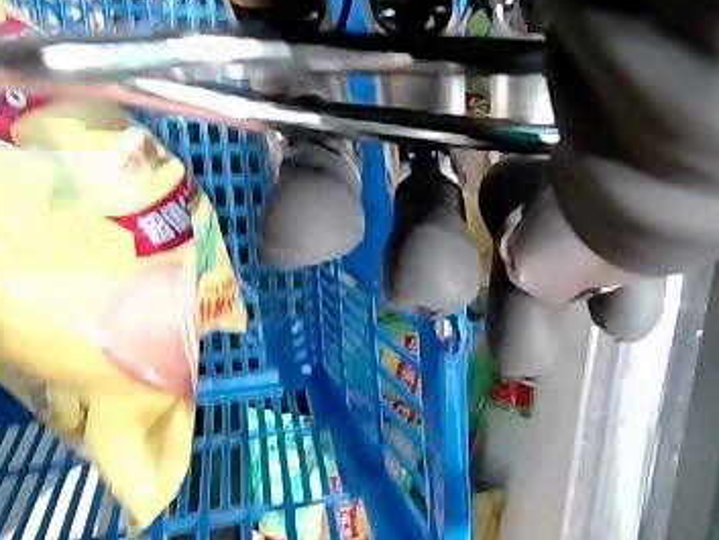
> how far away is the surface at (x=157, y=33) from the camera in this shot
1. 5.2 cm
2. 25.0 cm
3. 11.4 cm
3
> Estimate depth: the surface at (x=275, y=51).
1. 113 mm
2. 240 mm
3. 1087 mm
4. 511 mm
1
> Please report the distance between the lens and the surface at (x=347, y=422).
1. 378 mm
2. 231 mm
1
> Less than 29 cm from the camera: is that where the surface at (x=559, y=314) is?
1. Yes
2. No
1
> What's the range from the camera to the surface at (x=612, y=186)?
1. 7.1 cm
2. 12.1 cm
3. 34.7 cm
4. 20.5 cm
1
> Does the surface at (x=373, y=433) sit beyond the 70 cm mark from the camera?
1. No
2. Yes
1
